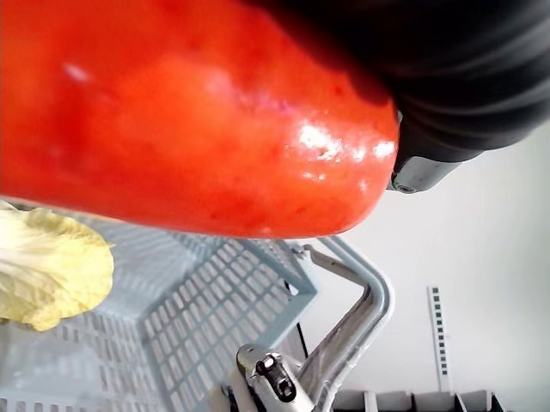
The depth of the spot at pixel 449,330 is 103.5 cm.
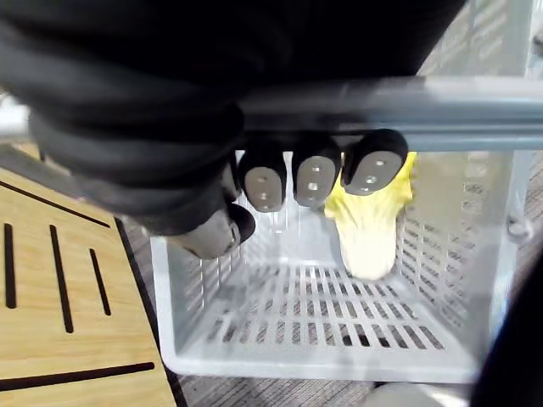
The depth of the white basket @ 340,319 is 25.3 cm.
